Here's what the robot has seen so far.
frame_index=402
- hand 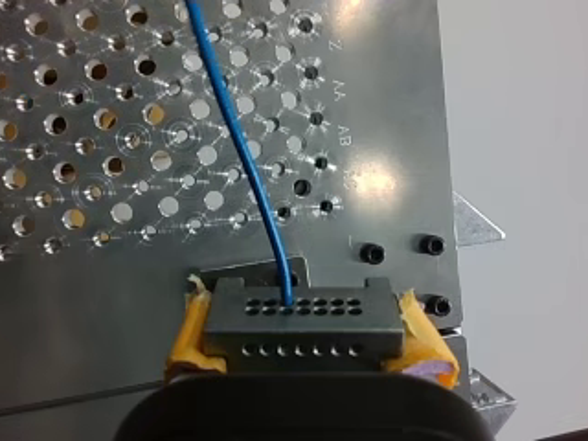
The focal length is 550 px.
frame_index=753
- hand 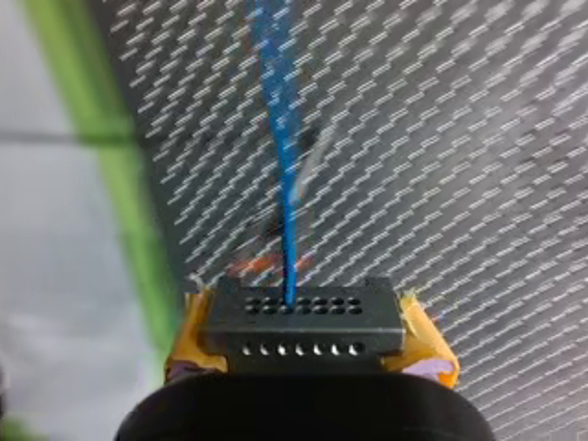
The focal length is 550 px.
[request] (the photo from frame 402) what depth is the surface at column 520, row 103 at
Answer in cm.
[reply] 30.2
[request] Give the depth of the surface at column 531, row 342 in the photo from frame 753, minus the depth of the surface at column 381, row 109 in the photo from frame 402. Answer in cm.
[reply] 19.3
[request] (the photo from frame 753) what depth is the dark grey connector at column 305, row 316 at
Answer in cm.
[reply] 12.5
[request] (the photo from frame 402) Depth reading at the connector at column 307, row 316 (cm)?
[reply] 12.2
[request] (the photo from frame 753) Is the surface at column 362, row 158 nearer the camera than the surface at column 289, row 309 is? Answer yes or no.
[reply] no
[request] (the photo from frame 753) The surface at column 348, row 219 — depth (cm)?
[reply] 43.1
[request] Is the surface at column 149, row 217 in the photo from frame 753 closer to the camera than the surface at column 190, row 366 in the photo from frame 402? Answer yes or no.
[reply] no
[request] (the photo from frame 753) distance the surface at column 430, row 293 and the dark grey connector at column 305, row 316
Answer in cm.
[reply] 34.2
